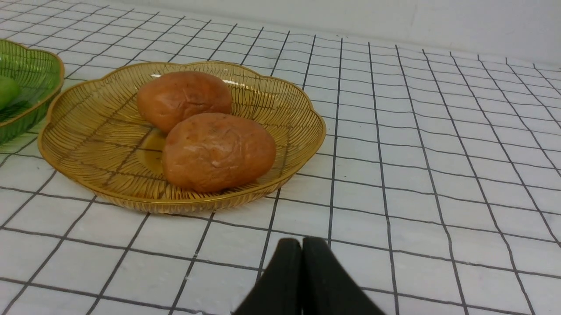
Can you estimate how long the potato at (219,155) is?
The real-world length of the potato at (219,155) comes to approximately 4 inches.
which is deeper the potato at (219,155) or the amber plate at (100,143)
Comparing the amber plate at (100,143) and the potato at (219,155), the more distant object is the amber plate.
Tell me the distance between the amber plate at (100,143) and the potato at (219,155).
Going straight from the amber plate at (100,143) to the potato at (219,155) covers 6 inches.
